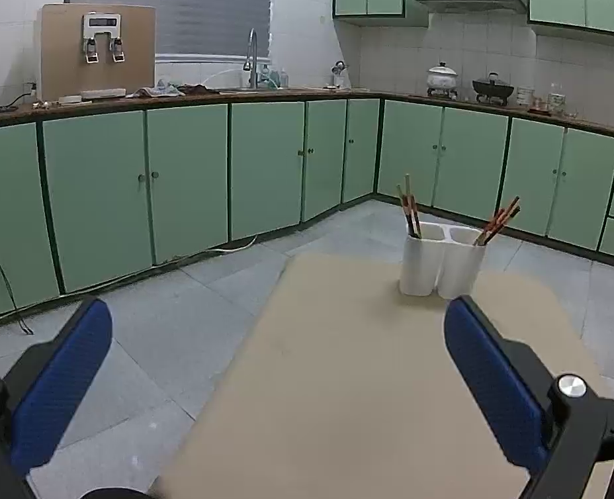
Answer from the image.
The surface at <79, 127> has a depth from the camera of 4.1 ft.
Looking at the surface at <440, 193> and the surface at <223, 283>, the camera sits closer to the surface at <223, 283>.
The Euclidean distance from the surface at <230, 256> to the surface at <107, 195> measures 2.4 ft.
